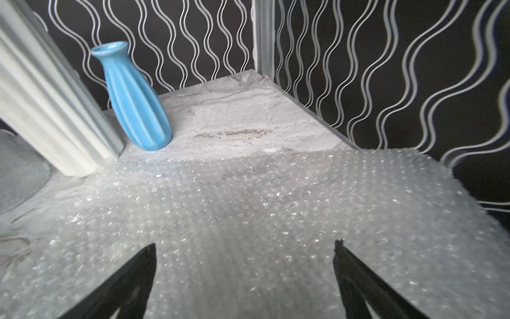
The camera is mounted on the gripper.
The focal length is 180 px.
To aim directly at the small glossy blue vase, the end effector must shift, in its own camera frame, up.
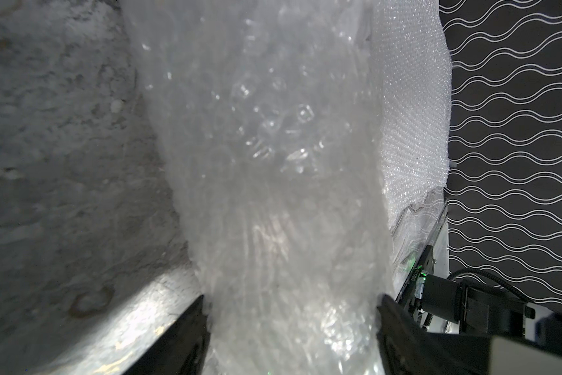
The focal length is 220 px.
To aim directly at the bubble wrap @ column 409, row 51, the end effector must shift, in its own camera frame, up.
